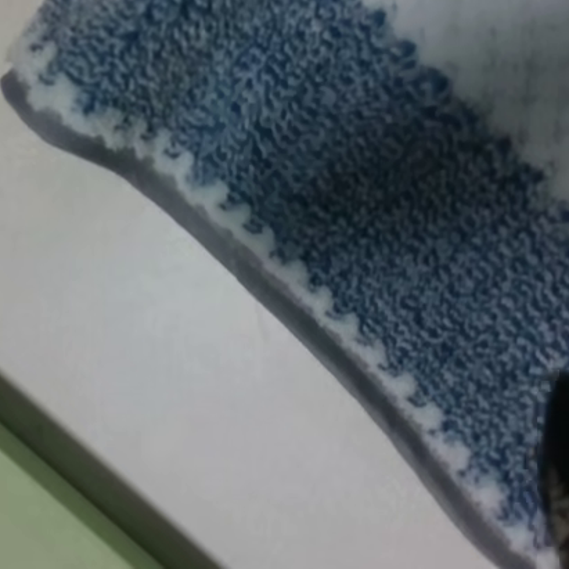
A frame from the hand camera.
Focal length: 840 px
Input: After a 3 centimeters push forward along its pointing axis, is the end effector still shy of the towel at (385, 104)?
[1] No
[2] Yes
Output: [2]
Input: Before grasping the towel at (385, 104), what lateral and vertical alignment move is needed?
[1] right by 3 centimeters and down by 3 centimeters
[2] left by 3 centimeters and up by 3 centimeters
[3] left by 3 centimeters and down by 3 centimeters
[4] right by 3 centimeters and up by 3 centimeters
Output: [4]
